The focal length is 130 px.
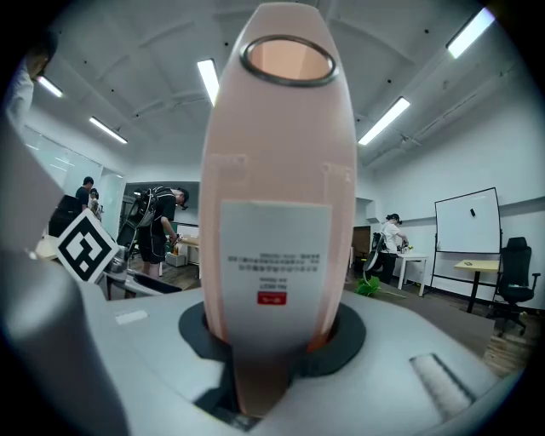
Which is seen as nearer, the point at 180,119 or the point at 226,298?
the point at 226,298

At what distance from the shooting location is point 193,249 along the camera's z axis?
276.3 centimetres

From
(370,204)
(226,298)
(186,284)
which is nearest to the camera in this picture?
(226,298)

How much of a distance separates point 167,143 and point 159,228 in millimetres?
3580

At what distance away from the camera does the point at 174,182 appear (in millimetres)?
2977

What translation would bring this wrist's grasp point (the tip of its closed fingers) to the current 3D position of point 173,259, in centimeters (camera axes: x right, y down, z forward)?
(-232.9, 92.7, 231.4)

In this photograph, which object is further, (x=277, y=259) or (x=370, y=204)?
(x=370, y=204)

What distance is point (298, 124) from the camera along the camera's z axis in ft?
0.108

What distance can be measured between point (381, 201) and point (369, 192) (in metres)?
0.424

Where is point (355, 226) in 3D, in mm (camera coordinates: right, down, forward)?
(2791, 357, 4033)

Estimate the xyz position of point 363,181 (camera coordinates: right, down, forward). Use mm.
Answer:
(2467, -978, 3127)

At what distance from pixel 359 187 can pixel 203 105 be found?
4383 millimetres

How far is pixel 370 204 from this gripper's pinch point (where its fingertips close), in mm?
4168

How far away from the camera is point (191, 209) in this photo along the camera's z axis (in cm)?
511.5

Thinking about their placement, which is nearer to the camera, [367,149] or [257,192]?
[257,192]

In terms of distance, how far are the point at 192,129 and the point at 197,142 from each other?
42.8cm

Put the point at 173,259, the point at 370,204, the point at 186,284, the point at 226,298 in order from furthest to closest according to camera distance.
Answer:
1. the point at 370,204
2. the point at 173,259
3. the point at 186,284
4. the point at 226,298

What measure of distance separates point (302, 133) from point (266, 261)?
0.038 m

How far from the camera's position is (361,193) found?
3.080 m

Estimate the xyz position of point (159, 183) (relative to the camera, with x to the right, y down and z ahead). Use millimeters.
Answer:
(-3434, -989, 3004)

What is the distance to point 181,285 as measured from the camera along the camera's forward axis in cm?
172.3

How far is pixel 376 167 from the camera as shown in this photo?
3.031m

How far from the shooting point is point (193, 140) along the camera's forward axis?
2996 mm

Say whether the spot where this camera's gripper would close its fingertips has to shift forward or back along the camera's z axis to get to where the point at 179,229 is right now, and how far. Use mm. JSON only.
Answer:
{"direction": "forward", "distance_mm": 2723}

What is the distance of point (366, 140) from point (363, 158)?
1.536 metres

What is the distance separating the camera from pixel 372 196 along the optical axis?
3.075 metres

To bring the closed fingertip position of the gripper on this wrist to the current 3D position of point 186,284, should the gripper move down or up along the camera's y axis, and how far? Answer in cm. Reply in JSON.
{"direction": "down", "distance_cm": 110.8}
